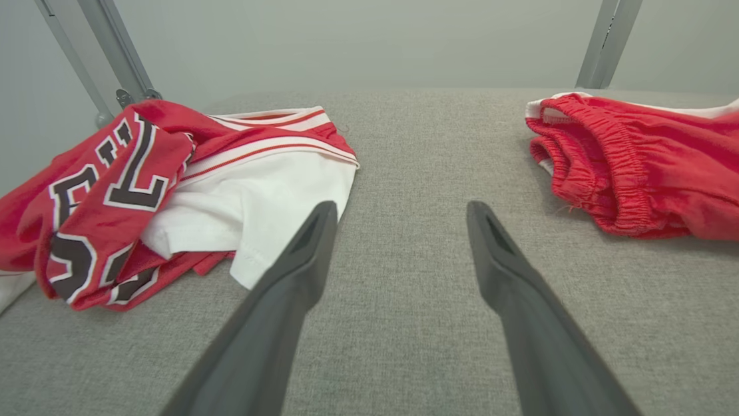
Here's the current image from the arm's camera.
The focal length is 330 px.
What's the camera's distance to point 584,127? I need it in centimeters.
20.2 cm.

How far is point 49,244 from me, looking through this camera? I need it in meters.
0.173 m.

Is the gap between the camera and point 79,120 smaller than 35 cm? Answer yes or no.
No.

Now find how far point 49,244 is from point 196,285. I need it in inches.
2.9 in.

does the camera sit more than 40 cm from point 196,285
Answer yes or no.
No.

